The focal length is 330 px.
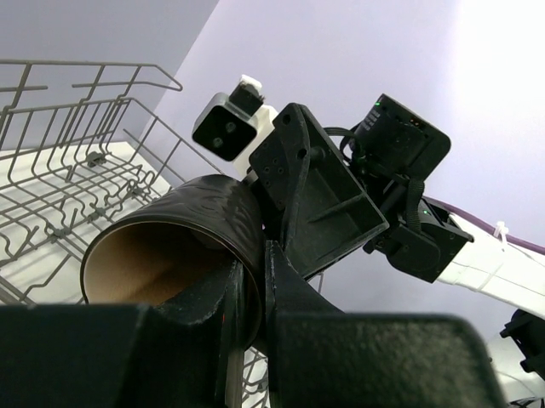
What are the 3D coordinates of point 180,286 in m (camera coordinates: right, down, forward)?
(-0.044, 0.038, 0.160)

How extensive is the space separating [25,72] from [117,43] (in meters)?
0.23

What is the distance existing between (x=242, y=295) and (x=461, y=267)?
11.51 inches

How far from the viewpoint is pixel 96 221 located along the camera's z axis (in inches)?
21.46

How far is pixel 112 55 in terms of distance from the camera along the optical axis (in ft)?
1.93

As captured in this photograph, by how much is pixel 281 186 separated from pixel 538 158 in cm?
57.4

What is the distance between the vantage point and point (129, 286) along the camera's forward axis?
0.471 ft

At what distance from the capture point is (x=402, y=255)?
29.0cm

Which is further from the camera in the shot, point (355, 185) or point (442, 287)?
point (442, 287)

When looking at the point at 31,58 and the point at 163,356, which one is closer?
the point at 163,356

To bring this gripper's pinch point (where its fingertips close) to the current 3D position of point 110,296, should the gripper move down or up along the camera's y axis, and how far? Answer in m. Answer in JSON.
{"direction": "down", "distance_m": 0.019}

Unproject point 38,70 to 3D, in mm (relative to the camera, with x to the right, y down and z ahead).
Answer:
(-351, -205, 498)

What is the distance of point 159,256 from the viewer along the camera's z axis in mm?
159

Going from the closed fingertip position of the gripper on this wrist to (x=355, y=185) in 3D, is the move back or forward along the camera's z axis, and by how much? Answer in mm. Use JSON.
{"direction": "forward", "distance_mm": 52}

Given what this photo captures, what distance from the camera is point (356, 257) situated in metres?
0.74

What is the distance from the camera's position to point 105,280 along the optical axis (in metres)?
0.13

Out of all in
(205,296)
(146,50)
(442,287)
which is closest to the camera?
(205,296)

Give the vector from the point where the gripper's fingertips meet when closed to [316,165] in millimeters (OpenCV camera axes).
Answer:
(34, -43, 59)

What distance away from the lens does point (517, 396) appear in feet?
1.25

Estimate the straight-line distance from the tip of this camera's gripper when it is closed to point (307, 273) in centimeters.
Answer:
2.7

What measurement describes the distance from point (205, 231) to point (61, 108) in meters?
0.50

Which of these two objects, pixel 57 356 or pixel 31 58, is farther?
pixel 31 58

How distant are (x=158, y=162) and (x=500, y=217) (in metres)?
0.75

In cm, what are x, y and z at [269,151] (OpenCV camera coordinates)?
(-0.1, -3.9, 24.0)

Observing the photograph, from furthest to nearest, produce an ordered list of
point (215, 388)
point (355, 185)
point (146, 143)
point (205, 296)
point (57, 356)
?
point (146, 143)
point (355, 185)
point (205, 296)
point (215, 388)
point (57, 356)

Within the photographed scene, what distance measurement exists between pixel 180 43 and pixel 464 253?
2.216 ft

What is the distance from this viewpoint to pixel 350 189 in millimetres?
202
